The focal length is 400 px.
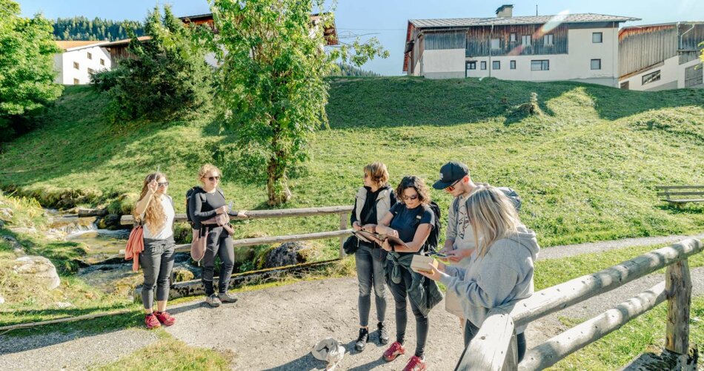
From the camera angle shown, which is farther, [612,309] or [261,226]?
[261,226]

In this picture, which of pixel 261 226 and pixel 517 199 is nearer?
pixel 517 199

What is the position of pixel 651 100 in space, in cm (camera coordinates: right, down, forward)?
(2430, -690, 3275)

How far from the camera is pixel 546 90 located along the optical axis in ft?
120

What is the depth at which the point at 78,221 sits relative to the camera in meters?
16.6

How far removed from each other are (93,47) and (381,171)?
233ft

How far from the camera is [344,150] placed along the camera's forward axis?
959 inches

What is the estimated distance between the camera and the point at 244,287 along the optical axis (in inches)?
278

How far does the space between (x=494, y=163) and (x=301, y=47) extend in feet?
37.6

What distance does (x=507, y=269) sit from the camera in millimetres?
2803

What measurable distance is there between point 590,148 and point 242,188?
17.8 metres

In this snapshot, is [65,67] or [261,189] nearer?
[261,189]

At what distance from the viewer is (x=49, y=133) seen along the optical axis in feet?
106

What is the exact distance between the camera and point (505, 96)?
3397cm

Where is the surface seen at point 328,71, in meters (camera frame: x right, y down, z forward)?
(-0.82, -3.98, 14.12)

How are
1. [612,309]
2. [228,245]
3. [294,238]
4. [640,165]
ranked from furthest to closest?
[640,165] > [294,238] > [228,245] > [612,309]

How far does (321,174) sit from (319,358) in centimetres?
1506

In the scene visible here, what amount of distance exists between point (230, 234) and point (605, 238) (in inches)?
404

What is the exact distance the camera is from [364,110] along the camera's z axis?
108 feet

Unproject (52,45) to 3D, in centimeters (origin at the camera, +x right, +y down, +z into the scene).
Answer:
(-2406, -1121, 3234)

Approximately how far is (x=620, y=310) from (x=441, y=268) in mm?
1948

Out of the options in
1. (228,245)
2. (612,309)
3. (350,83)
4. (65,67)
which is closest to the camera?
(612,309)

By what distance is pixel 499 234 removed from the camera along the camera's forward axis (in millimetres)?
2850
